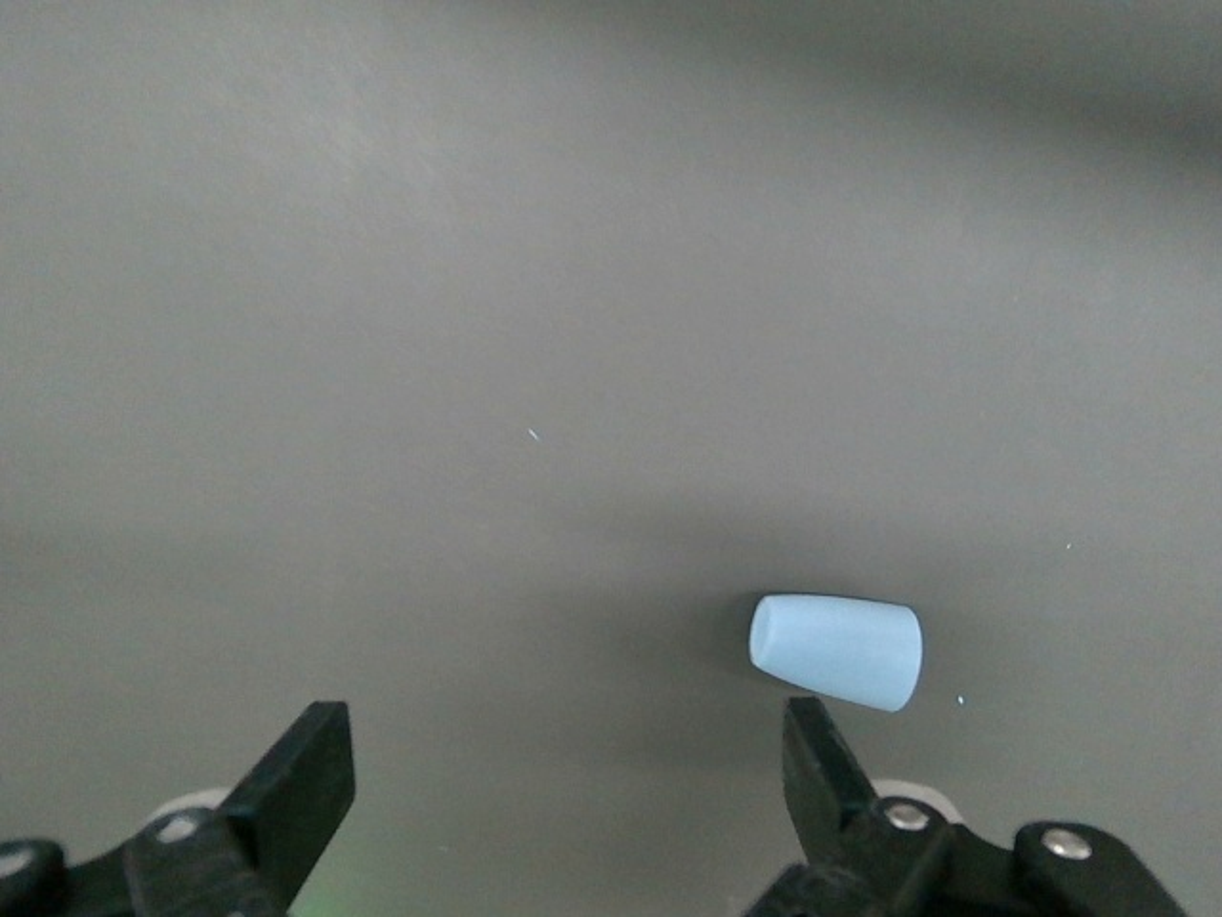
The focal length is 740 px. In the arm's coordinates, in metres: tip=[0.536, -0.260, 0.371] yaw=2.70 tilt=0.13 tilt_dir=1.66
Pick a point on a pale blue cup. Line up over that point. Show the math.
Pale blue cup: at (837, 650)
Spot straight below the gripper: (568, 451)
Error right in the picture ≈ 0.181 m
Error up in the picture ≈ -0.132 m
Picture right, in the arm's axes = (cos(yaw), sin(yaw)) = (cos(2.70), sin(2.70)) = (-0.904, 0.427)
Picture up, in the arm's axes = (-sin(yaw), cos(yaw)) = (-0.427, -0.904)
Move = error right × picture right + error up × picture up = 0.181 × (-0.904, 0.427) + (-0.132) × (-0.427, -0.904) = (-0.107, 0.197) m
Target = tip + move = (0.536, -0.260) + (-0.107, 0.197) = (0.429, -0.063) m
Distance to move = √((-0.107)² + 0.197²) = 0.224 m
Lined up before the move (within 0.02 m)? 0.224 ≥ 0.02, so no
